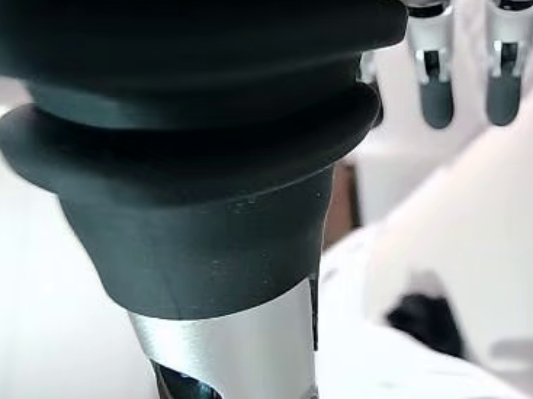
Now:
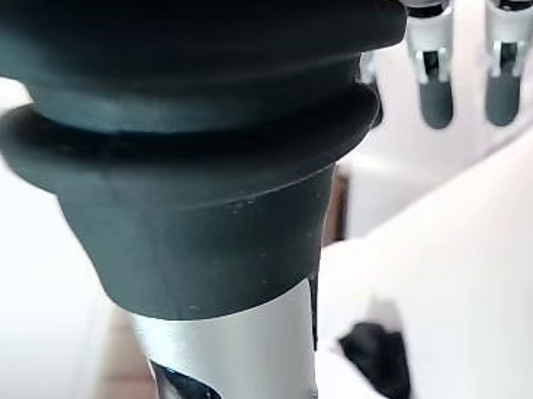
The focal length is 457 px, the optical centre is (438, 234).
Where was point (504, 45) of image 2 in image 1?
on the gripper
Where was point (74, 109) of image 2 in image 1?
on the gripper
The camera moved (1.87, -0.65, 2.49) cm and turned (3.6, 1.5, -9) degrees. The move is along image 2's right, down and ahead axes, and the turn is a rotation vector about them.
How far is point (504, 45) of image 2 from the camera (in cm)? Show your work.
In image 1: it moves with the camera, so can't triangulate
Depth ≈ 14.9 cm
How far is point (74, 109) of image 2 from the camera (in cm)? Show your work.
In image 1: it moves with the camera, so can't triangulate
Depth ≈ 4.6 cm
